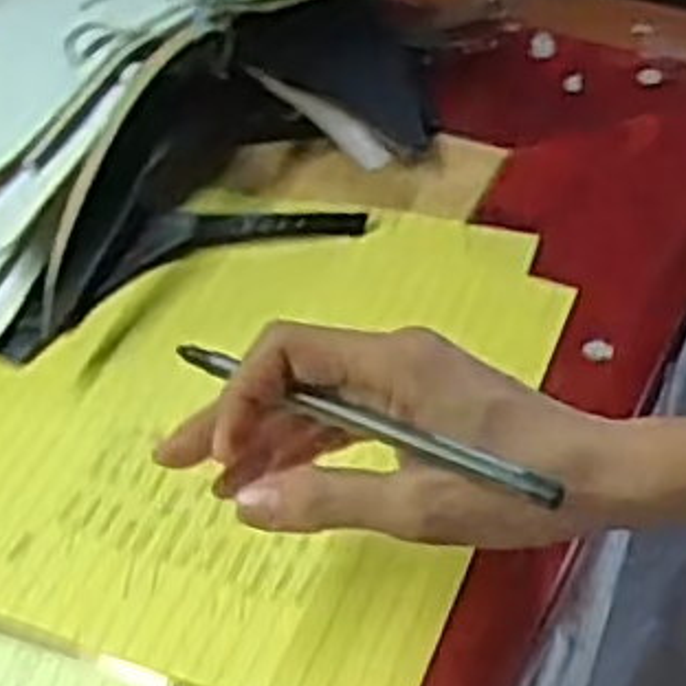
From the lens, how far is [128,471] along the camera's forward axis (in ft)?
1.714

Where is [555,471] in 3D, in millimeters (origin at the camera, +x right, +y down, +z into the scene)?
(63, 38, 386)

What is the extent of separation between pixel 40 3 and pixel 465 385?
0.379m

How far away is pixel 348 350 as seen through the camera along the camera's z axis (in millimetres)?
402

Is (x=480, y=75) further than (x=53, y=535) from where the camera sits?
Yes

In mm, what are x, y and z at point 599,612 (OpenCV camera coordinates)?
(98, 103, 505)

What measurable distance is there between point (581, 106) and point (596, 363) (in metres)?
0.164

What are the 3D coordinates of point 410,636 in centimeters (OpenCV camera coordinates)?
(2.3, 10.1, 45.8)

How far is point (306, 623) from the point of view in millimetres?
475

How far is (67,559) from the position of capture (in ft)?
1.656

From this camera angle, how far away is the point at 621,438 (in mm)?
402

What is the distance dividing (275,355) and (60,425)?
0.185 meters

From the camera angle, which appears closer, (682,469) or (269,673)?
(682,469)

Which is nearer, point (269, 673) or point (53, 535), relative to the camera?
point (269, 673)

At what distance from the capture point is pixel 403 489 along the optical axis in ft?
1.275

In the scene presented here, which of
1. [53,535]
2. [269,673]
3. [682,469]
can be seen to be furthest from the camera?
[53,535]

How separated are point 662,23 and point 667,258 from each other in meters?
0.201

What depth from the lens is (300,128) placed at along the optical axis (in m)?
0.607

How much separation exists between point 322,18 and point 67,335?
0.204 metres

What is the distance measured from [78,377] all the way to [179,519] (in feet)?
0.310

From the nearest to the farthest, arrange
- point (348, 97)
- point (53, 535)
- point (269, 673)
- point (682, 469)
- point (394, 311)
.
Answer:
1. point (682, 469)
2. point (269, 673)
3. point (53, 535)
4. point (394, 311)
5. point (348, 97)

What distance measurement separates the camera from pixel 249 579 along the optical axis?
48.9 centimetres

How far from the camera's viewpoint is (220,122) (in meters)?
0.623
